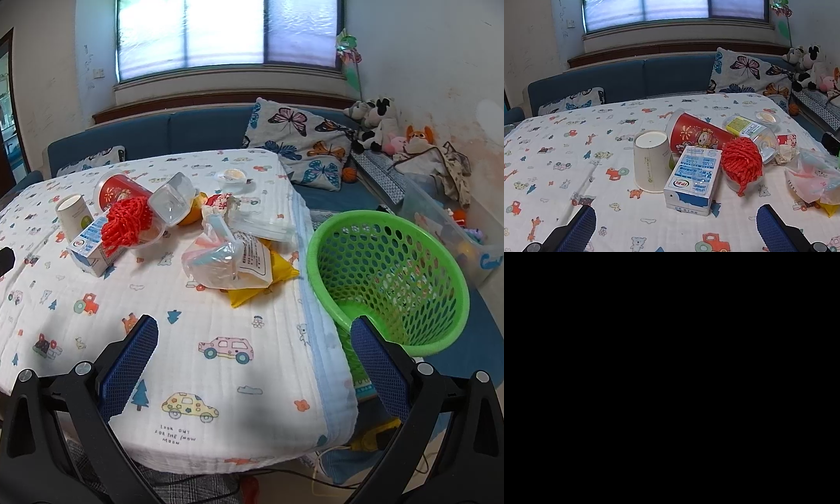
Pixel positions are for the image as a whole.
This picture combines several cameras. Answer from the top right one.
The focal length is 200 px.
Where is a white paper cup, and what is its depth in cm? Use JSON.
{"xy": [651, 160], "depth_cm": 28.4}
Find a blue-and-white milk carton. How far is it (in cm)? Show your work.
Position in the image: (695, 183)
Edge pixels: (671, 174), (716, 184)
Size in the image = √((716 − 671)² + (184 − 174)²) = 46 px
Real size ≈ 6.6 cm
Depth = focal length × real size / size in the image = 200 × 6.6 / 46 = 28.7 cm
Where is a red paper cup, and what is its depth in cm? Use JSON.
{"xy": [698, 136], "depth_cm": 33.5}
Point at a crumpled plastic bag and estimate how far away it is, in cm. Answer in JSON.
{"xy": [820, 180], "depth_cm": 22.7}
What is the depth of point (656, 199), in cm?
30.1
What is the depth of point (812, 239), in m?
0.206
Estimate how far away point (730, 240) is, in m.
0.231
